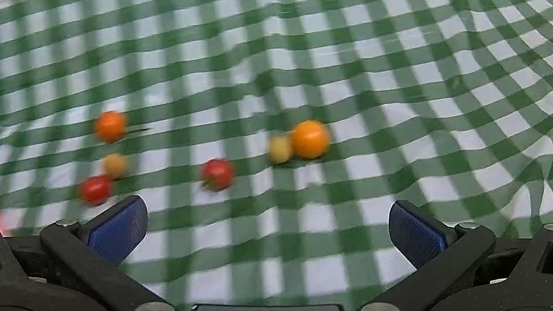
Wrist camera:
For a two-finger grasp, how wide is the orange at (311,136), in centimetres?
Probably around 3.8 cm.
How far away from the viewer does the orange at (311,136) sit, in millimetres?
Around 377 mm.
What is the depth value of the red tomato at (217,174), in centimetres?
It's about 36.1 cm away.
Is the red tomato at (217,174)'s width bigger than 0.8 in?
yes
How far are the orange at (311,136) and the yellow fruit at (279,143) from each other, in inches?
They're about 1.4 in apart.
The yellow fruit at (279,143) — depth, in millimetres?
It's about 393 mm away.
